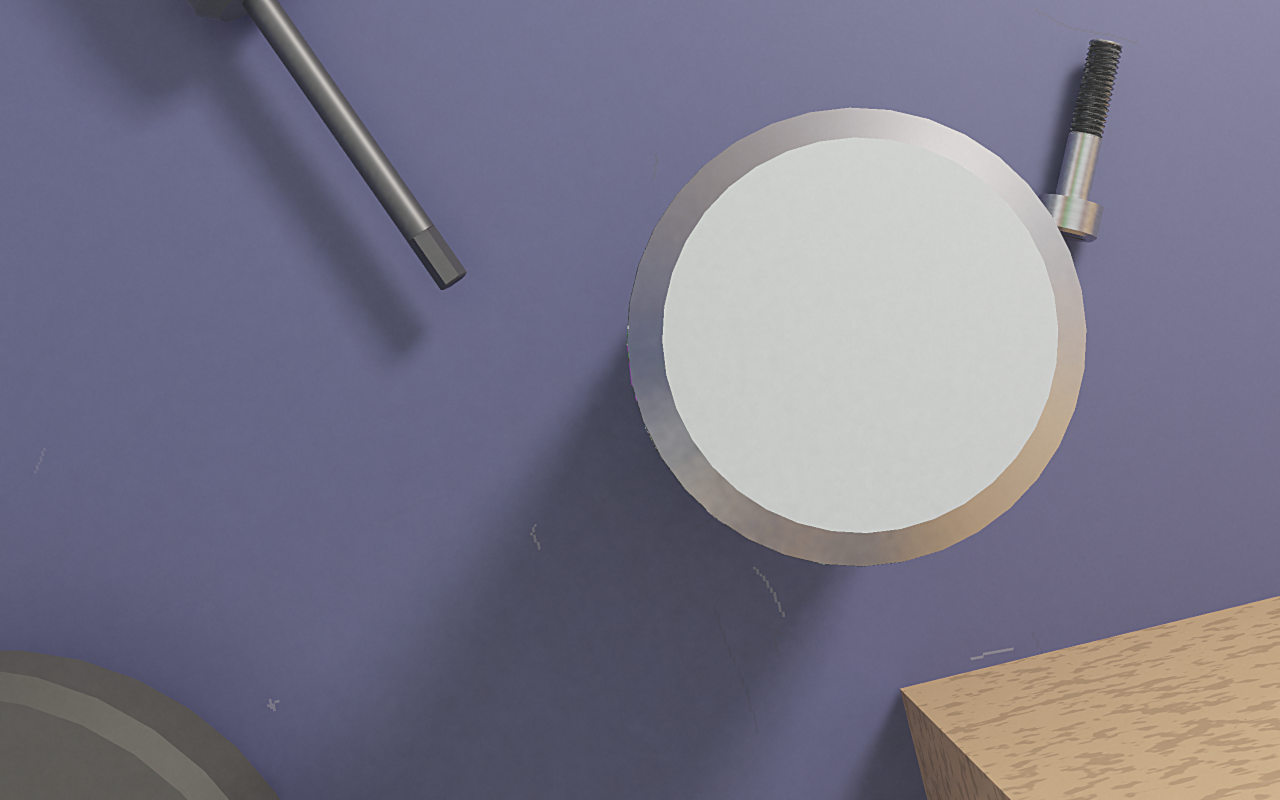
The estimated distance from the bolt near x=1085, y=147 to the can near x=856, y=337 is 14 centimeters.
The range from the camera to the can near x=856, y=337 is 24 centimeters.
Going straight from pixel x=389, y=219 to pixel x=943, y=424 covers 16 centimeters.
